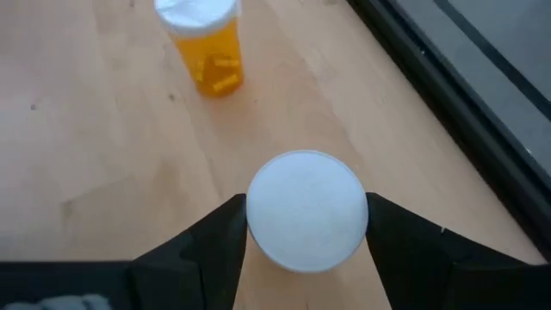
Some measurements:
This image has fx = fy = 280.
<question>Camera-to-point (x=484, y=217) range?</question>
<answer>About 16.8 centimeters.</answer>
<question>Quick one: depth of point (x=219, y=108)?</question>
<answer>About 20.1 centimeters.</answer>
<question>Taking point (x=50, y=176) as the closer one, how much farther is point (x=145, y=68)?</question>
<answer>About 3.5 centimeters.</answer>
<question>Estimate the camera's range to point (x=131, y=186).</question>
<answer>About 17.9 centimeters.</answer>
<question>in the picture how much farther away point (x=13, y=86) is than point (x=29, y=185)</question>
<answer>About 3.2 centimeters.</answer>
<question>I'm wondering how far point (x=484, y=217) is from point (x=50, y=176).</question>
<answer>About 27.7 centimeters.</answer>
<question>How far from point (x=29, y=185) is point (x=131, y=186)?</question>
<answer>About 6.7 centimeters.</answer>
